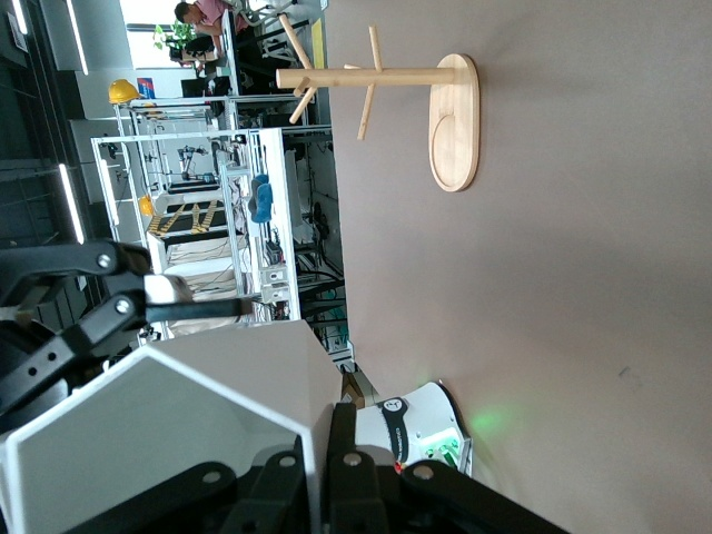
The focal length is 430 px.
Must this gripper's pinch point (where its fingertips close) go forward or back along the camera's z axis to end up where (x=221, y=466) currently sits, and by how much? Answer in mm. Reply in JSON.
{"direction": "back", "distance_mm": 51}

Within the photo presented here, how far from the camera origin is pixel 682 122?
390 mm

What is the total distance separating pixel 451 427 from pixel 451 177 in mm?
485

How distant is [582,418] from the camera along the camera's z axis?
56.1 centimetres

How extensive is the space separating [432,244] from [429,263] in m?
0.044

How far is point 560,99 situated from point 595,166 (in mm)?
96

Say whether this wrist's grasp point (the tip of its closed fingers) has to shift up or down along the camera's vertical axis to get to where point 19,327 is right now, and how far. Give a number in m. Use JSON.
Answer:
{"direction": "up", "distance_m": 0.030}

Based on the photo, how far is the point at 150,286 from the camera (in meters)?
0.211

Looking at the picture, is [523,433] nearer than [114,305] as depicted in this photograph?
No

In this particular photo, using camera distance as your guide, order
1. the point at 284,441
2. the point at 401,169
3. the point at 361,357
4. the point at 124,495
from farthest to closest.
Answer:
the point at 361,357
the point at 401,169
the point at 284,441
the point at 124,495

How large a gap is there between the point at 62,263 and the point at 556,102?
1.754ft

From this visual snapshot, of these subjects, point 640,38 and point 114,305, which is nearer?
point 114,305

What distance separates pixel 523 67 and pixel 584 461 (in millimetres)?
529

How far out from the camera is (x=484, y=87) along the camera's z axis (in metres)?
0.645

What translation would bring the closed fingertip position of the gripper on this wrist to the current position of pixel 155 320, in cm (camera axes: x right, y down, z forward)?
(-8.7, -3.5, 4.3)

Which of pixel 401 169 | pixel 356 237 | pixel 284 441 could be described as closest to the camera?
pixel 284 441

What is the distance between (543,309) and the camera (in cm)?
59.9

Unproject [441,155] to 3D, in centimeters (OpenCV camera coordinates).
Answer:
(14.6, -20.2, 76.6)

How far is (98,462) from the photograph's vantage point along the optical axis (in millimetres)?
139

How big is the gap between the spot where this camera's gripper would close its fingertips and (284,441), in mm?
38

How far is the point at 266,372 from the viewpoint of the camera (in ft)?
0.460

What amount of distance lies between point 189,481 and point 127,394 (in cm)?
4.9

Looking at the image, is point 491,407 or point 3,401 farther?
point 491,407

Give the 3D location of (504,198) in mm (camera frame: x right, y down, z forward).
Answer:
(218, -105, 643)

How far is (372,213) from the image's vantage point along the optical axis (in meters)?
1.160

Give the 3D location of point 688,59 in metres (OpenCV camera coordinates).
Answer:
(0.291, -0.185, 0.378)

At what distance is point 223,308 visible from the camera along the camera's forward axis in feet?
0.682
